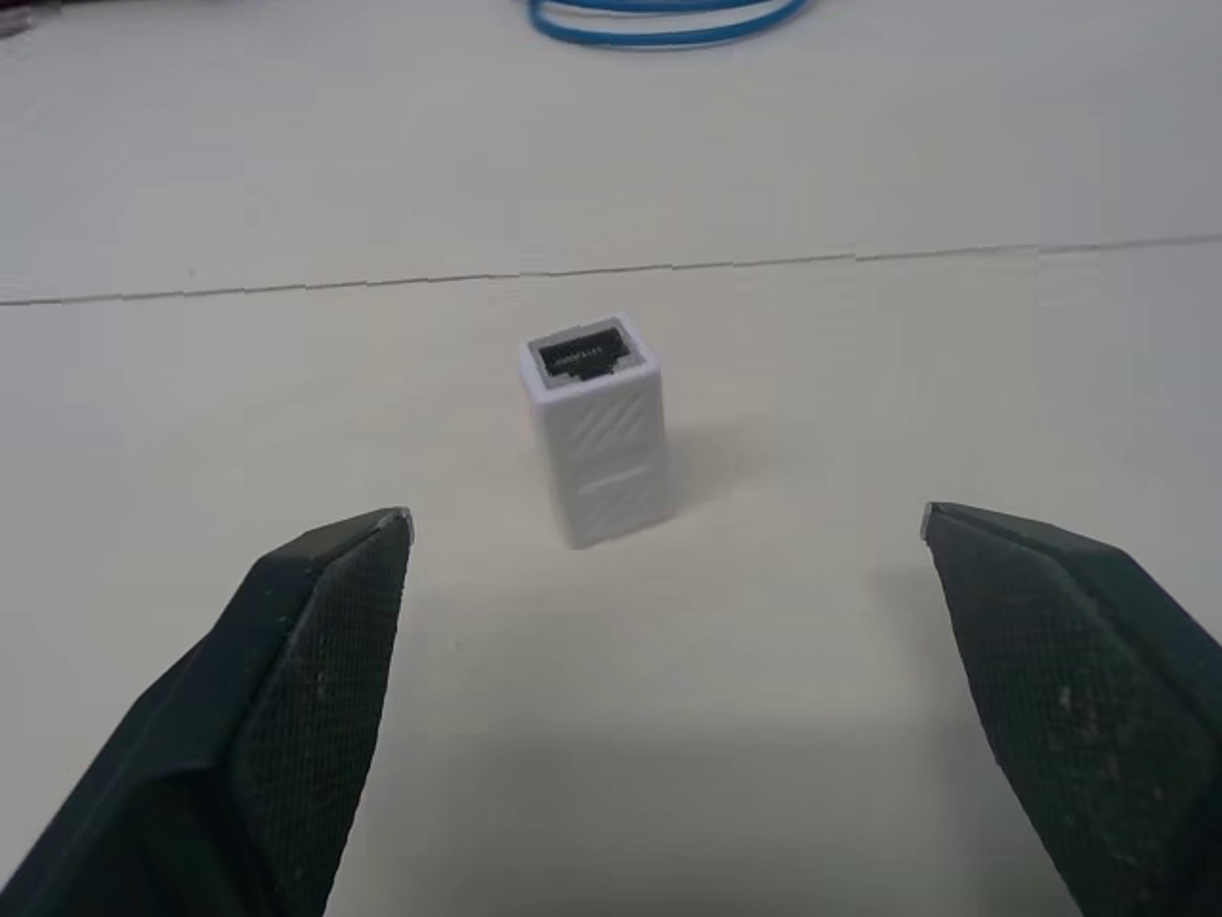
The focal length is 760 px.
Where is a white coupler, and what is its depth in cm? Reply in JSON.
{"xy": [590, 434], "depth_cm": 12.5}
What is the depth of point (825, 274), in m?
0.201
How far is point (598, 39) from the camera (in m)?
0.326
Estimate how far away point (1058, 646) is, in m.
0.072
